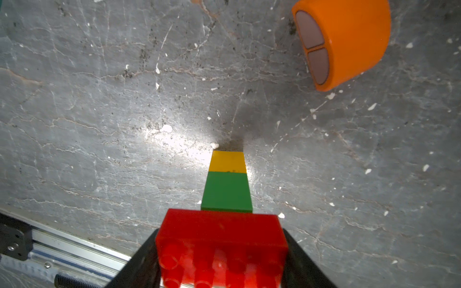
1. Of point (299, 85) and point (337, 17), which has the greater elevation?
point (337, 17)
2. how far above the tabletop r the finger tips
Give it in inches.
3.3
